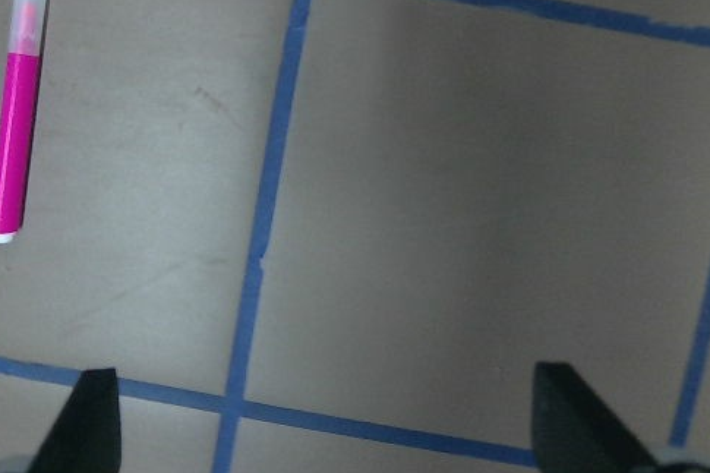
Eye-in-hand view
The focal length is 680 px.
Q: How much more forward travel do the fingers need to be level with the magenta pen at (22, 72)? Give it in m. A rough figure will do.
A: 0.19 meters
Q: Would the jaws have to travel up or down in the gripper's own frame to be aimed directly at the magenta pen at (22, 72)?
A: up
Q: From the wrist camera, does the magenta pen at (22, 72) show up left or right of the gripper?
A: left
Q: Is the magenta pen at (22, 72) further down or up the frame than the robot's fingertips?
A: up
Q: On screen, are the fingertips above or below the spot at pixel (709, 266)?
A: below
